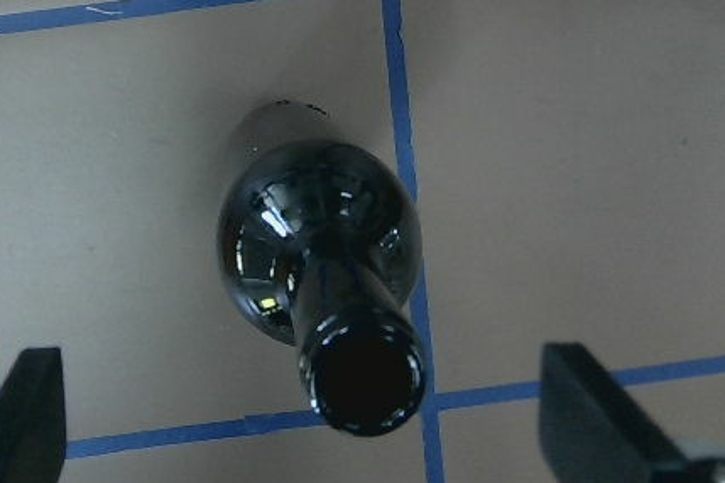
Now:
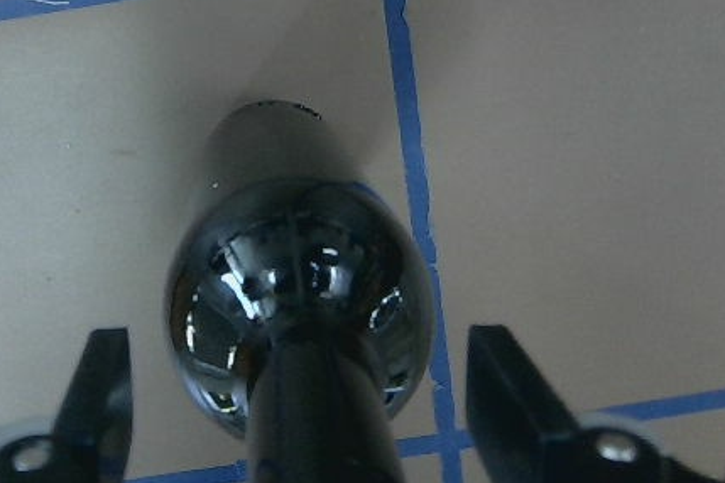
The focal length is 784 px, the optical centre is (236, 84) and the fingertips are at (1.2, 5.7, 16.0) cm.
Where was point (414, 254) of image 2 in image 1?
[410, 209]
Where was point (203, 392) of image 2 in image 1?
[250, 302]
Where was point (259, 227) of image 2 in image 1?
[289, 176]
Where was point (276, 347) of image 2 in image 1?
[306, 252]
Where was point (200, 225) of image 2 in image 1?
[240, 182]
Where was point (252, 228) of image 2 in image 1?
[283, 177]
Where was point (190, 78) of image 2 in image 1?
[219, 80]
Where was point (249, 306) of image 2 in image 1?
[282, 228]
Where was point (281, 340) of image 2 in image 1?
[308, 245]
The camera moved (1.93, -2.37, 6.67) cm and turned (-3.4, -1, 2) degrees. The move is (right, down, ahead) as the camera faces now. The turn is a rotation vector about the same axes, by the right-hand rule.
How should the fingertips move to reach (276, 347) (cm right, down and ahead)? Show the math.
Match in image 1: (306, 252)
Lens distortion: small
Corrected for the turn = (306, 252) rotated by (3.4, 1, -2) degrees = (324, 201)
Disparity in y = 201 - 347 = -146 px
Pixels from centre = 201 - 84 = 117 px
Depth = (focal length · move down - pixels from centre · move ahead) / disparity = (784 · (-2.37) - 117 · 6.67) / (-146) = (-1858.08 - 780.39) / (-146) = -2638.47 / (-146) = 18.1 cm
Right of the camera = (x - centre x) · depth / focal length = (276 - 236) · 18.1 / 784 = 0.9 cm
Down from the camera = (y - centre y) · depth / focal length = (347 - 84) · 18.1 / 784 = 6.1 cm
Offset = (right, down, depth) - fingertips = (0.9, 6.1, 18.1) - (1.2, 5.7, 16.0) = (-0.3, 0.4, 2.1) cm
Between the fingers? no
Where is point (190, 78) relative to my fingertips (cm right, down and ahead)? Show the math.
Match in image 1: (219, 80)
Lens distortion: small
Corrected for the turn = (219, 80) rotated by (3.4, 1, -2) degrees = (232, 34)
Disparity in y = 34 - 78 = -44 px
Pixels from centre = 34 - 84 = -50 px
Depth = (focal length · move down - pixels from centre · move ahead) / disparity = (784 · (-2.37) - (-50) · 6.67) / (-44) = (-1858.08 - (-333.5)) / (-44) = -1524.58 / (-44) = 34.6 cm
Right of the camera = (x - centre x) · depth / focal length = (190 - 236) · 34.6 / 784 = -2.0 cm
Down from the camera = (y - centre y) · depth / focal length = (78 - 84) · 34.6 / 784 = -0.3 cm
Offset = (right, down, depth) - fingertips = (-2.0, -0.3, 34.6) - (1.2, 5.7, 16.0) = (-3.2, -6.0, 18.6) cm
Between the fingers? no
